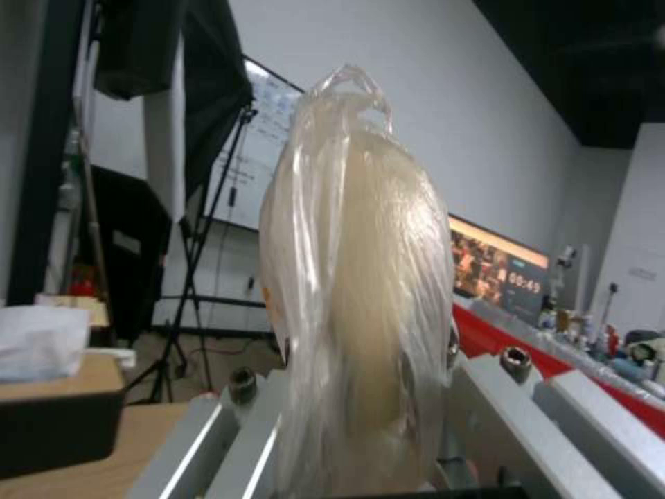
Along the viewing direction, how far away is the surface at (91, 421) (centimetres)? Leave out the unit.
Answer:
43
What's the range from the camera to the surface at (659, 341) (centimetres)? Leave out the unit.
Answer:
216
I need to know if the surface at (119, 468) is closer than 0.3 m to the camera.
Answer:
No
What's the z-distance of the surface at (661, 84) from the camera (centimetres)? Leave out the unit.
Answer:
414
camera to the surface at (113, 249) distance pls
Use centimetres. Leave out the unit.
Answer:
203
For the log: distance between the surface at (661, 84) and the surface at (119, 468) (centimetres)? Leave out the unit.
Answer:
601
